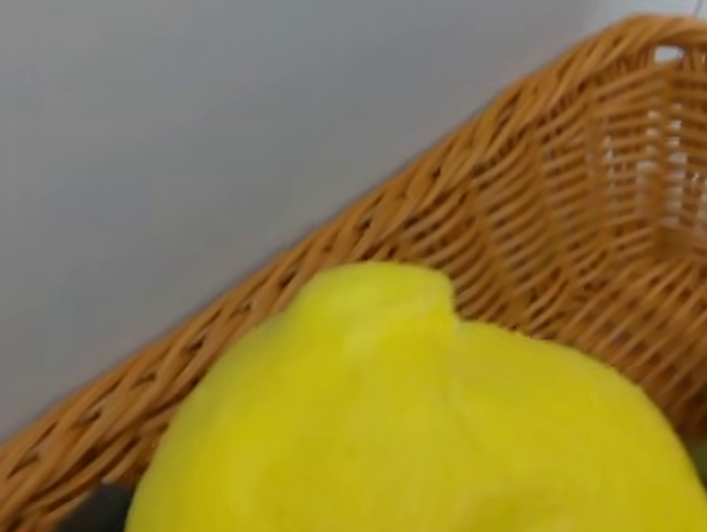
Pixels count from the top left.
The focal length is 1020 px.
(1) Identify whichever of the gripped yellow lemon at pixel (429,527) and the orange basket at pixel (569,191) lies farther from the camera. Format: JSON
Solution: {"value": "orange basket"}
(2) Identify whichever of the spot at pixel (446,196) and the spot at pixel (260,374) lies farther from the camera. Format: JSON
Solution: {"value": "spot at pixel (446,196)"}
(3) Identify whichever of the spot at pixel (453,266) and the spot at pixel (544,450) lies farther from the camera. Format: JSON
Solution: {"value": "spot at pixel (453,266)"}
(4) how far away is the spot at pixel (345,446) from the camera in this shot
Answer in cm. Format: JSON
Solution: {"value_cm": 7.9}
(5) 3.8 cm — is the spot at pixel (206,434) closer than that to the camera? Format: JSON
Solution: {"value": false}
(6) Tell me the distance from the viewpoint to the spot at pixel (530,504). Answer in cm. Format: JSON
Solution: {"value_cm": 7.8}
